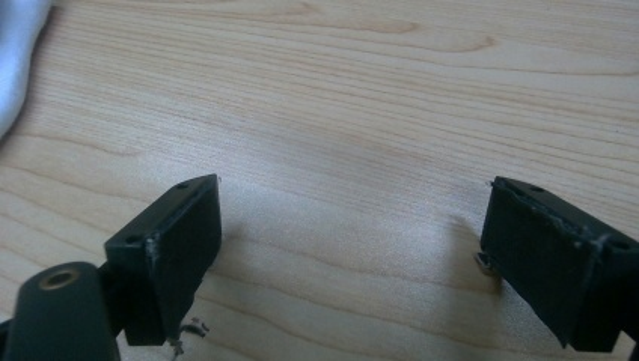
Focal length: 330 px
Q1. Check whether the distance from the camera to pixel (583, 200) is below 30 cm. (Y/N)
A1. Y

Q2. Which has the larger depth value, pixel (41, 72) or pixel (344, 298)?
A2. Pixel (41, 72)

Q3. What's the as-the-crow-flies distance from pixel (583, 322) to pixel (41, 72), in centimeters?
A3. 19.5 cm

